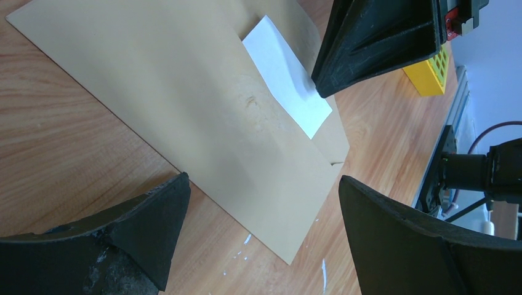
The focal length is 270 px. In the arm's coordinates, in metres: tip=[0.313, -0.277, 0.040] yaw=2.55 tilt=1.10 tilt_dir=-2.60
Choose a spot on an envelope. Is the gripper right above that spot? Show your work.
Envelope: at (152, 53)
Spot straight below the gripper: (231, 178)
Offset right in the image ~ -0.054 m
Offset up in the image ~ 0.066 m
Image right, in the arm's axes = (cos(yaw), sin(yaw)) = (cos(2.55), sin(2.55)) = (-0.830, 0.558)
Image up, in the arm's axes = (-sin(yaw), cos(yaw)) = (-0.558, -0.830)
Move = offset right * image right + offset up * image up = -0.054 * (-0.830, 0.558) + 0.066 * (-0.558, -0.830) = (0.008, -0.085) m
Target = tip + move = (0.313, -0.277) + (0.008, -0.085) = (0.321, -0.362) m
Length of the move = sqrt(0.008**2 + (-0.085)**2) = 0.085 m
Lined up (within 0.02 m)? 0.085 >= 0.02, so no
